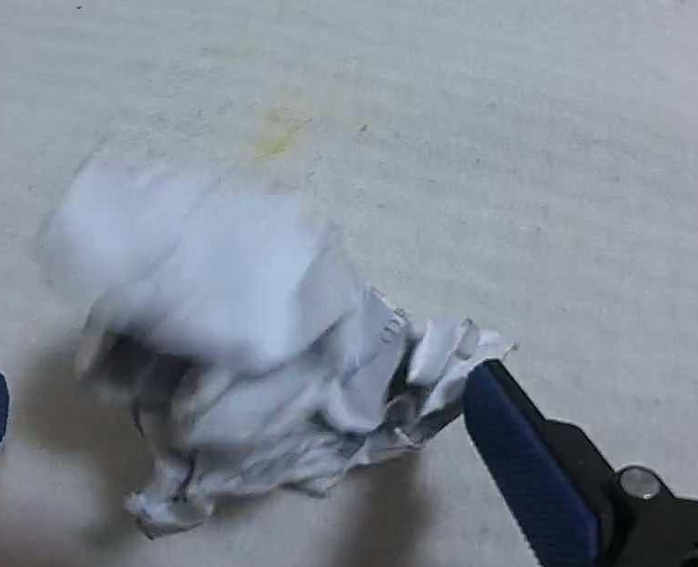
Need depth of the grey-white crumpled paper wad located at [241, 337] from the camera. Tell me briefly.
The grey-white crumpled paper wad located at [241, 337] sits 0.087 meters from the camera.
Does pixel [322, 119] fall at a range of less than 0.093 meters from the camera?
No
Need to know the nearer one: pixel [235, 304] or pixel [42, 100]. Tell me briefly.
For pixel [235, 304] versus pixel [42, 100], closer to the camera is pixel [235, 304].
